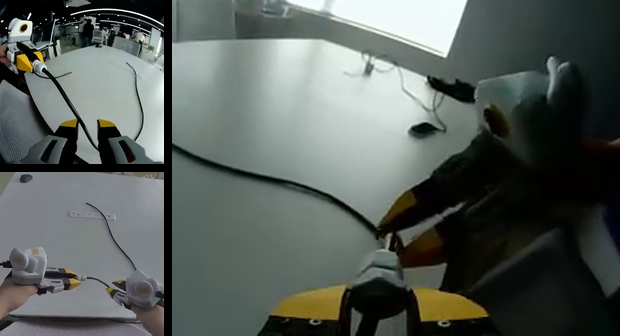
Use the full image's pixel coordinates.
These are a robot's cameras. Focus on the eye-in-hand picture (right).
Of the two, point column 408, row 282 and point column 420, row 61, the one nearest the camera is point column 408, row 282.
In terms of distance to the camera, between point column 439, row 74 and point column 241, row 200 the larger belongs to point column 439, row 74.
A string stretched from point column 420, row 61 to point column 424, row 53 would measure 3 in.
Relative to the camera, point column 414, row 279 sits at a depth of 15 in.
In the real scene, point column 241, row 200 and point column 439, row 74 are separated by 84 in, point to point.
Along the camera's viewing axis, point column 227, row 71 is 34 in out.
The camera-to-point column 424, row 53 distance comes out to 90 in.
